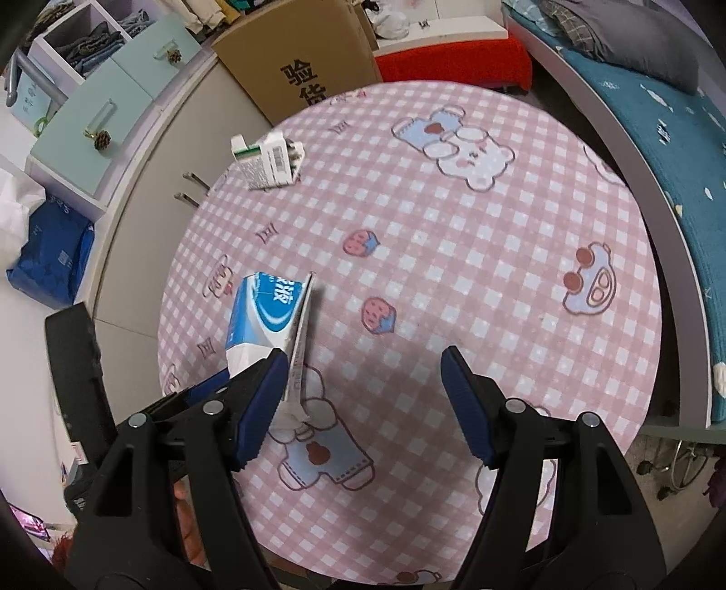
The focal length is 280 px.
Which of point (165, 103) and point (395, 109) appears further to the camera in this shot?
point (165, 103)

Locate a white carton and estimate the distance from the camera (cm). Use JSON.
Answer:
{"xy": [268, 164], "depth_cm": 28.5}

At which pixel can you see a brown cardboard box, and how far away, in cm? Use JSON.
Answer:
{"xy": [304, 59], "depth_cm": 69.9}

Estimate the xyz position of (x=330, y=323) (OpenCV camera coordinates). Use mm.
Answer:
(-28, 35, 225)

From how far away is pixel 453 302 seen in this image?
0.198 metres

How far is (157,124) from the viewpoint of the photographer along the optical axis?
52.7 centimetres

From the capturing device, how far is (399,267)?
0.729 ft

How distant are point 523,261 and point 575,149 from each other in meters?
0.146

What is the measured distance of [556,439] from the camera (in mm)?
60

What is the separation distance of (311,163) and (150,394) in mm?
567

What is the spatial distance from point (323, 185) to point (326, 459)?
25.8 centimetres

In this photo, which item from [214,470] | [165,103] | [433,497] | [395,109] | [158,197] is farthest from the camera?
[165,103]

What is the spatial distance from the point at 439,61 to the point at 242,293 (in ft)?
4.405

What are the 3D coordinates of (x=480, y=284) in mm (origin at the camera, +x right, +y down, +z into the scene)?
(85, 3, 195)

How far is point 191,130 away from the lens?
59.5cm

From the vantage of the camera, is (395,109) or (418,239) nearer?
(418,239)

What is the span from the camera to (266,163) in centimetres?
28.4

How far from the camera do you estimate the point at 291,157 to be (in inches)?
12.18

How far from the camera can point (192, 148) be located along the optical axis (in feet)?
1.982
